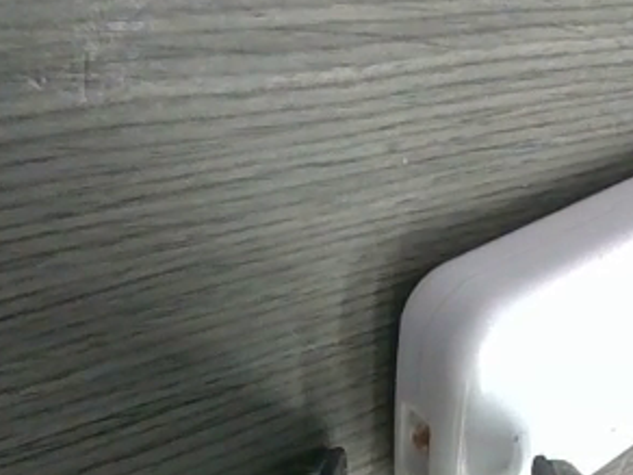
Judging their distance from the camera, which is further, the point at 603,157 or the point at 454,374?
the point at 603,157

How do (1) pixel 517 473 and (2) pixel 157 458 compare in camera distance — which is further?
(1) pixel 517 473

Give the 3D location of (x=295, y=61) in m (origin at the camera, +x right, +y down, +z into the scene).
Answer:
(-0.002, -0.020, 0.113)

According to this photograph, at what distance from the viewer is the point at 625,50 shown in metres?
0.148

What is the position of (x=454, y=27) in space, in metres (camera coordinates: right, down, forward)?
(0.018, -0.027, 0.125)

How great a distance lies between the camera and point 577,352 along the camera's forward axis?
144 mm

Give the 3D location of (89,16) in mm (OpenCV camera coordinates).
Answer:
(-21, -21, 97)

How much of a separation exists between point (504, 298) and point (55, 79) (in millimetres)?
65

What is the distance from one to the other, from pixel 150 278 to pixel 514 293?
0.050 meters

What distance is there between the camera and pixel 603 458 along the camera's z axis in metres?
0.165

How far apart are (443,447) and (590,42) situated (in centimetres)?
6.5

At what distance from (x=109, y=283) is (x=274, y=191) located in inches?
0.90

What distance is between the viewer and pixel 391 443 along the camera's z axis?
15.7 centimetres

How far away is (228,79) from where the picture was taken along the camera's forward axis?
109 mm

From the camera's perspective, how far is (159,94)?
10.5cm

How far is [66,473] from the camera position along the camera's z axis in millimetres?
119

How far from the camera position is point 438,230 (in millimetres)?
141

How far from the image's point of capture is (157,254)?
0.370 feet

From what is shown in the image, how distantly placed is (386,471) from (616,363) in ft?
0.144
